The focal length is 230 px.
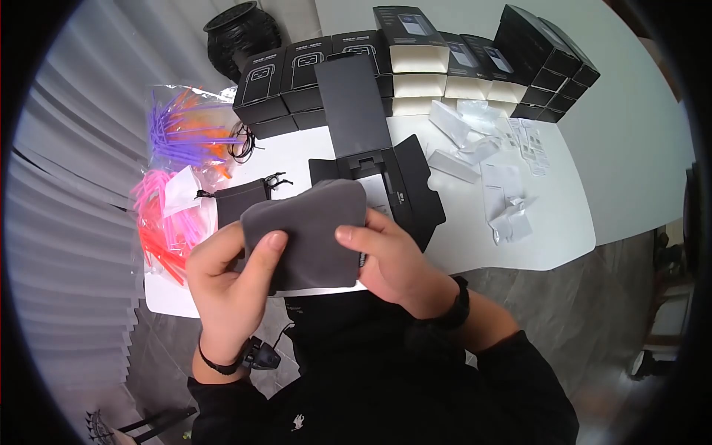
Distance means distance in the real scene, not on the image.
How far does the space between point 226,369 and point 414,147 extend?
0.397 metres

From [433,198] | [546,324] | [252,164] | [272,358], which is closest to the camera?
[272,358]

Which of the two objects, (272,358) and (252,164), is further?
(252,164)

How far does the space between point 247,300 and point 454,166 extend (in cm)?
36.4

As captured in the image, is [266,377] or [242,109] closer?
[242,109]

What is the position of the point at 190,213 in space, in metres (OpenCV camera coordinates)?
(-0.354, -0.015, 0.403)

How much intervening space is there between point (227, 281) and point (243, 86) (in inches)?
15.52

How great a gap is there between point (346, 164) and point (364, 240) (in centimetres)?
19.7

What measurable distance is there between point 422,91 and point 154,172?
0.658 meters

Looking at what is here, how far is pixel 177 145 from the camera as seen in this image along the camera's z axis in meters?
0.384

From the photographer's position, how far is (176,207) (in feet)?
1.235

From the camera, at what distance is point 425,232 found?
0.320 m

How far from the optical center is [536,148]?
1.284ft

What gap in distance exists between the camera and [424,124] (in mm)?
436

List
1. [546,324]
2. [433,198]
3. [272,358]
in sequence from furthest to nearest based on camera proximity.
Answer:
[546,324], [433,198], [272,358]

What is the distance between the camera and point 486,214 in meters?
0.376

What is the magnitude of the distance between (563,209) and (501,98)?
0.956ft

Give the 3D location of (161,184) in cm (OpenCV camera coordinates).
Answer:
(-47.4, -9.0, 40.9)

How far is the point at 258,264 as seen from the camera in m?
0.154

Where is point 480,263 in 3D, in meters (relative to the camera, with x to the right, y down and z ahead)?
(0.227, 0.076, 0.361)

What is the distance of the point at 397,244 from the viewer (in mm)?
212

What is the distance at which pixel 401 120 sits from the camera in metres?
0.444

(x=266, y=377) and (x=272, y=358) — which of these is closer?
(x=272, y=358)
